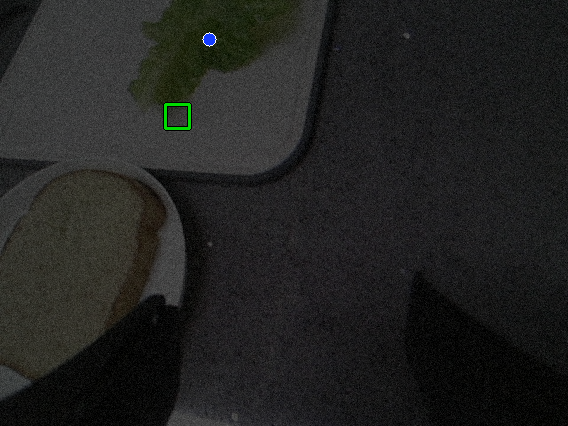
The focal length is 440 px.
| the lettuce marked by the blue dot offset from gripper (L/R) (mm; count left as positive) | +63 |
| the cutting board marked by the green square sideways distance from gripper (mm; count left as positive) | +89 |
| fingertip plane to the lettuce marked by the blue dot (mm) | 280 |
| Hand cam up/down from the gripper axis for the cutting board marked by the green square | up |
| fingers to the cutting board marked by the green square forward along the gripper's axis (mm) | 255 |
